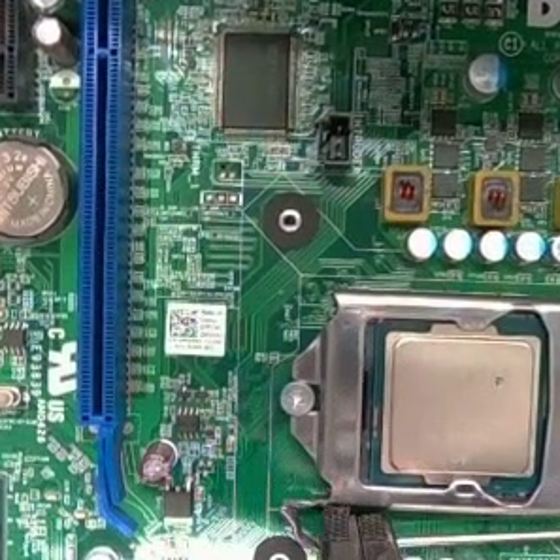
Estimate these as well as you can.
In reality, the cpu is 0.032 m wide.
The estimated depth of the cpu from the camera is 0.157 m.
